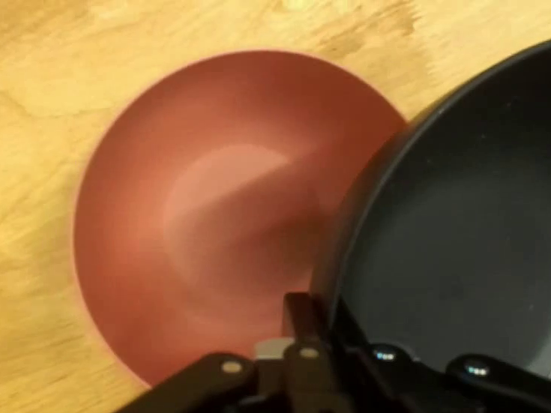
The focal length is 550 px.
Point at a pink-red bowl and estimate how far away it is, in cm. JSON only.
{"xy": [232, 154], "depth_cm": 30.2}
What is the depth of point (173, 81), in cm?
25.8
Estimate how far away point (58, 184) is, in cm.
30.0
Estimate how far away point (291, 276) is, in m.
0.318
